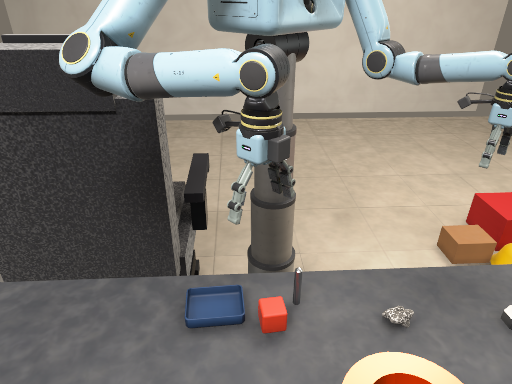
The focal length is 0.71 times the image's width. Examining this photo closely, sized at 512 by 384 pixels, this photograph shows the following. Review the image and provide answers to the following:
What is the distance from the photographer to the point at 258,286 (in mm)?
839

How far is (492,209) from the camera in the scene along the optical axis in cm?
219.3

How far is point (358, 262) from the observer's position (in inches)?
81.92

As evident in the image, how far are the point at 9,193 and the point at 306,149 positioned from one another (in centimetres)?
283.2

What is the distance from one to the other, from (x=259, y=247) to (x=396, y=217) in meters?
1.628

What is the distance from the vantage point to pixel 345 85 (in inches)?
178.49

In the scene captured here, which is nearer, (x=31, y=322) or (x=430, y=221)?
(x=31, y=322)

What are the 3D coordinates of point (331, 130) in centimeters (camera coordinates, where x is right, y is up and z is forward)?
(83.9, 68.3, 408.2)

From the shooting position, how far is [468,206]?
263.5 cm

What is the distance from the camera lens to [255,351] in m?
0.687

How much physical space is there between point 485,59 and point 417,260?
1.498 meters

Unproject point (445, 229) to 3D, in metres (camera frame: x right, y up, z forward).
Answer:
(1.098, -0.217, 2.129)

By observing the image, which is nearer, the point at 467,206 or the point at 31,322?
the point at 31,322

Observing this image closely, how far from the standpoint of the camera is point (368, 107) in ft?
15.367

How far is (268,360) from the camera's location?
2.199 ft

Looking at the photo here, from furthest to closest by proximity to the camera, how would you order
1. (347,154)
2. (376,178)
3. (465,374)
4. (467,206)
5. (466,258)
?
1. (347,154)
2. (376,178)
3. (467,206)
4. (466,258)
5. (465,374)

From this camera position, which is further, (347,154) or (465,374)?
(347,154)

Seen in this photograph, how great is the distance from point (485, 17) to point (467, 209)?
9.669 ft

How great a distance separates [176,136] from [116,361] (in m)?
3.394

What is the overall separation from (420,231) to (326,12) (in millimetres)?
1848

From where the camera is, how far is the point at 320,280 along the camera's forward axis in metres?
0.858

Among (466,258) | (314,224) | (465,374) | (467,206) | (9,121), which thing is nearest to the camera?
(465,374)

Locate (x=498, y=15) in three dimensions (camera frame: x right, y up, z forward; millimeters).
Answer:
(2807, 2043, 4251)
